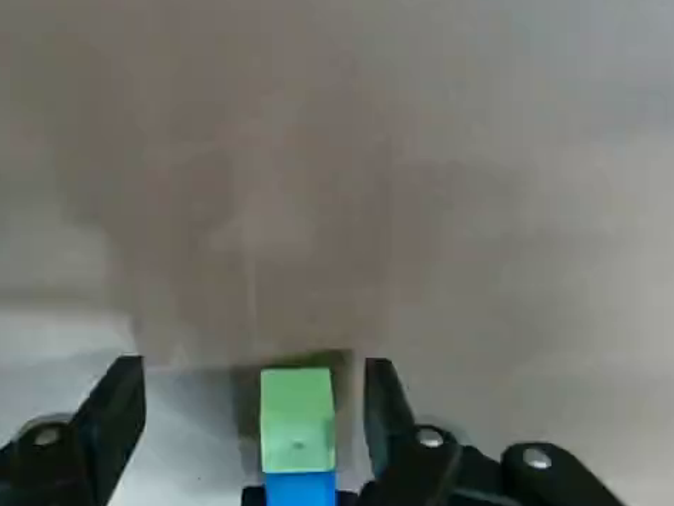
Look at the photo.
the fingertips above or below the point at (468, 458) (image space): Above.
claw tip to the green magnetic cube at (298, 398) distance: 1.7 cm.
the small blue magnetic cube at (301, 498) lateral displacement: 1.2 cm to the right.
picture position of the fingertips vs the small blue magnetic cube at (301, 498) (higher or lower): Higher.
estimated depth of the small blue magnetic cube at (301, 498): 13.8 cm.
